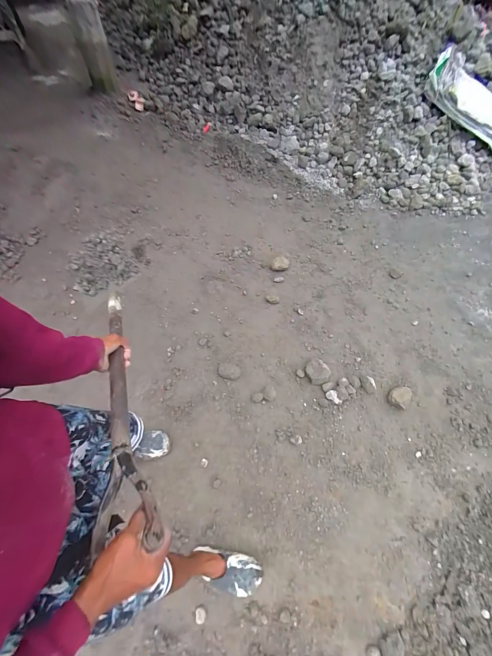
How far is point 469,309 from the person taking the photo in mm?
1670

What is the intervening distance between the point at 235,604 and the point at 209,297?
1.33 metres

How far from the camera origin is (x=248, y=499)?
44.25 inches

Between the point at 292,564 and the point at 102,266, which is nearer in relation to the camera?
the point at 102,266

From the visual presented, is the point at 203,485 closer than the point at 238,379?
Yes

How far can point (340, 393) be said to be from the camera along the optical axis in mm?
1329

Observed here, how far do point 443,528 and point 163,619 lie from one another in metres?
1.10

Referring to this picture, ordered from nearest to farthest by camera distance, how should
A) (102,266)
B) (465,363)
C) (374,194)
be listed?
1. (102,266)
2. (465,363)
3. (374,194)

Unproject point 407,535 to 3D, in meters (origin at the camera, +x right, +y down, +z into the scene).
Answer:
(0.638, 0.819, 1.087)

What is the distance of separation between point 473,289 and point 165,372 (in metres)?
1.95

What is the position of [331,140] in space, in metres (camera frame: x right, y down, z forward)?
(0.710, -1.559, 2.290)

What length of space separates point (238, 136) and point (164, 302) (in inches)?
71.58

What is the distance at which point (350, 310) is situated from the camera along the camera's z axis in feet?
5.31

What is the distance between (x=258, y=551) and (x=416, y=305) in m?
1.53

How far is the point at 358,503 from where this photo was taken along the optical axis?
1130 millimetres

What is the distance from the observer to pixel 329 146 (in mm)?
2277

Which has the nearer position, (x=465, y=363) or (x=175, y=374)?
(x=175, y=374)

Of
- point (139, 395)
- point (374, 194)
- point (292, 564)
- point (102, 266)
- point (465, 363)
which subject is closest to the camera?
point (102, 266)

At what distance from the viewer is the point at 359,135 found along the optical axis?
2.31 m

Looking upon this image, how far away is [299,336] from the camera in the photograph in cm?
150.0

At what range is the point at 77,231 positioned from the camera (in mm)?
1878

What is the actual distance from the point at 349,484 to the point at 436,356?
2.786ft

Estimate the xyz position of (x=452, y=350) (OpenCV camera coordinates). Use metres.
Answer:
(1.144, 0.127, 1.529)
